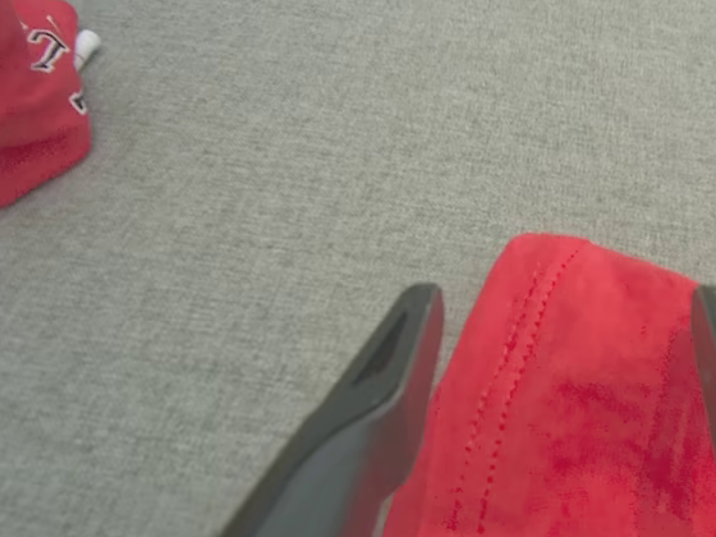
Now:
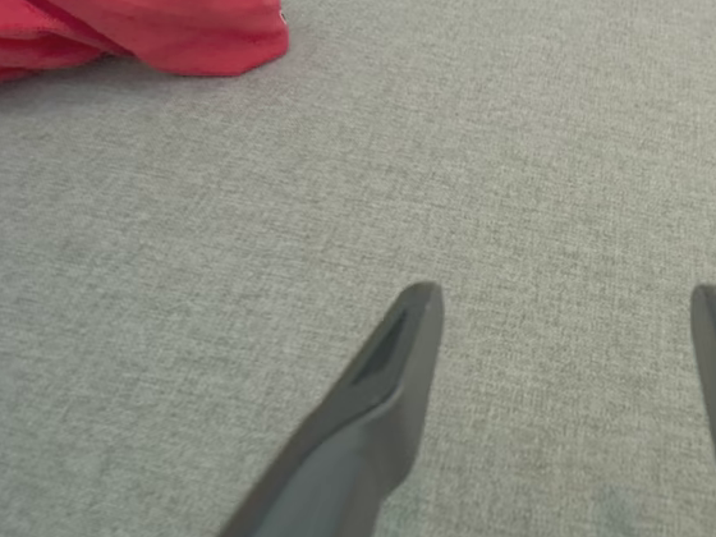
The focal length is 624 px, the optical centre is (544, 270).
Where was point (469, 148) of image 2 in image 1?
[344, 311]
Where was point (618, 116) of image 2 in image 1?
[572, 224]
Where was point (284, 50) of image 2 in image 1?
[83, 153]
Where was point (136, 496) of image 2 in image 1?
out of view
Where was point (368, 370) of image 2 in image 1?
on the gripper
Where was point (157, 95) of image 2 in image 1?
out of view
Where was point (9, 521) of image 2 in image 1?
out of view
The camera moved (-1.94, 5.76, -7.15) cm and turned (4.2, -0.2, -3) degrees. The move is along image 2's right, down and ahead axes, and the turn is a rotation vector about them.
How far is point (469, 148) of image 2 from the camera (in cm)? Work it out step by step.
Match in image 1: (344, 311)
Lens distortion: small
Without the rotation = (344, 311) rotated by (-4.2, 0.2, 3) degrees = (342, 347)
Disparity in y = 347 − 148 = 199 px
Pixels from centre = 347 − 270 = 77 px
Depth = (focal length × move down − pixels from centre × move ahead) ÷ disparity = (624 × 5.76 − 77 × (-7.15)) ÷ 199 = (3594.24 − (-550.55)) ÷ 199 = 4144.79 ÷ 199 = 20.8 cm
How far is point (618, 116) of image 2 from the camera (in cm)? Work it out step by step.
Match in image 1: (572, 224)
Lens distortion: small
Without the rotation = (572, 224) rotated by (-4.2, 0.2, 3) degrees = (575, 271)
Disparity in y = 271 − 116 = 155 px
Pixels from centre = 271 − 270 = 1 px
Depth = (focal length × move down − pixels from centre × move ahead) ÷ disparity = (624 × 5.76 − 1 × (-7.15)) ÷ 155 = (3594.24 − (-7.15)) ÷ 155 = 3601.39 ÷ 155 = 23.2 cm
